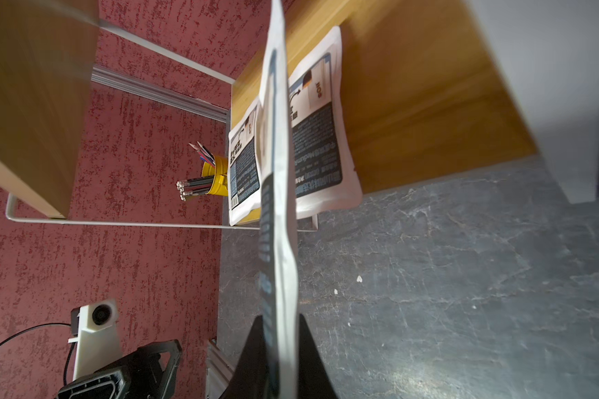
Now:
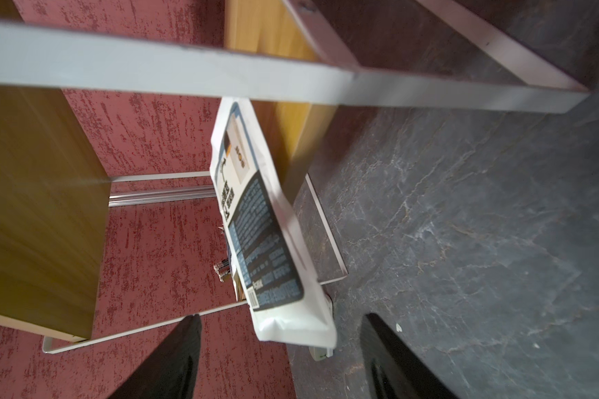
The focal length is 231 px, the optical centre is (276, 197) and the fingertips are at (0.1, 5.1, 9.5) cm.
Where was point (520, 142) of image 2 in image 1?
[536, 169]
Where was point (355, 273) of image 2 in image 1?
[330, 229]
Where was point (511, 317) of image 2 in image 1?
[464, 287]
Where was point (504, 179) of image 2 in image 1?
[508, 192]
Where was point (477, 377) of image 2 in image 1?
[417, 321]
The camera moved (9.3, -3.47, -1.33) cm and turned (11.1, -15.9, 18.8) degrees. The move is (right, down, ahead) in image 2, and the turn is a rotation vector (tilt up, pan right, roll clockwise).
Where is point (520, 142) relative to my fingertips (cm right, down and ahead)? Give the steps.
Same point in image 1: (536, 169)
Lens distortion: small
With the camera's turn undone = (536, 169) rotated by (-11.1, 15.9, -18.8) degrees = (697, 80)
Parallax in x = 697 - 520 = 177 px
Pixels from centre = 697 - 276 = 421 px
Depth = (focal length × move right - pixels from centre × move ahead) / parallax = (231 × 9.3 - 421 × (-1.33)) / 177 = (2148.3 - (-559.93)) / 177 = 2708.23 / 177 = 15.3 cm
Right of the camera ≈ 16.2 cm
Down from the camera ≈ -3.4 cm
Offset = (right, down, depth) - fingertips = (16.2, -3.4, 15.3) - (0.1, 5.1, 9.5) = (16.1, -8.5, 5.8) cm
Is that point where the fingertips would close? no
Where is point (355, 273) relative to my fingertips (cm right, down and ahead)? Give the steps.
Same point in image 1: (330, 229)
Lens distortion: small
With the camera's turn undone = (330, 229) rotated by (-11.1, 15.9, -18.8) degrees = (425, 248)
Parallax in x = 425 - 355 = 70 px
Pixels from centre = 425 - 276 = 149 px
Depth = (focal length × move right - pixels from centre × move ahead) / parallax = (231 × 9.3 - 149 × (-1.33)) / 70 = (2148.3 - (-198.17)) / 70 = 2346.47 / 70 = 33.5 cm
Right of the camera ≈ 11.4 cm
Down from the camera ≈ 10.4 cm
Offset = (right, down, depth) - fingertips = (11.4, 10.4, 33.5) - (0.1, 5.1, 9.5) = (11.3, 5.3, 24.0) cm
Is that point where the fingertips would close? no
